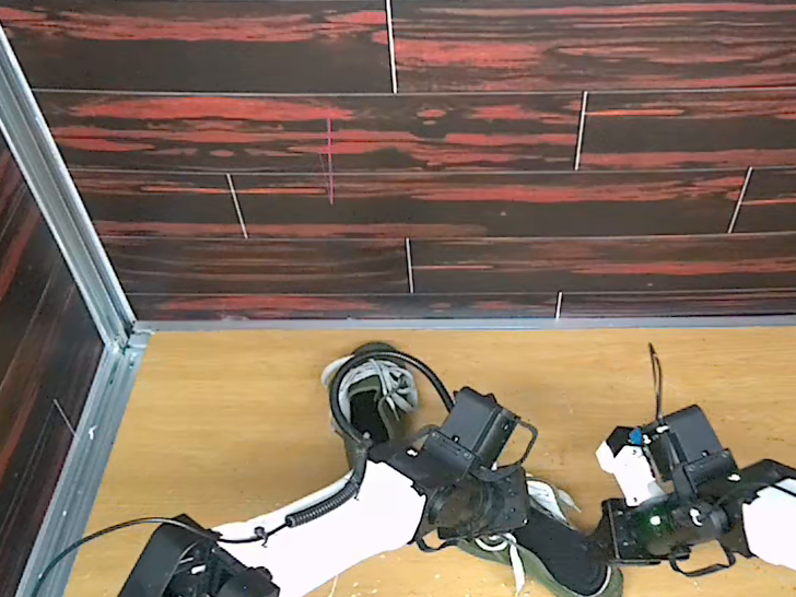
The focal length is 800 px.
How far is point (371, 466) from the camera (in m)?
0.650
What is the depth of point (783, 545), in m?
0.620
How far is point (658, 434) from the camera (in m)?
0.759
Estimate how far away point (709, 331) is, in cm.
122.7
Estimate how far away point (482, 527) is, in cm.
80.4
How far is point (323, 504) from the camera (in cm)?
58.2
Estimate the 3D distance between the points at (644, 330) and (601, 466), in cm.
41.0
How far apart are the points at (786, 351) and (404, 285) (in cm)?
58.1
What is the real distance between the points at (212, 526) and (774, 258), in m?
0.932
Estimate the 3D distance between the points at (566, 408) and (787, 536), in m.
0.522
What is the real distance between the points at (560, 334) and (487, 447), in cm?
53.7
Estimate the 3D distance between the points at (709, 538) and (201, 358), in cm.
81.5
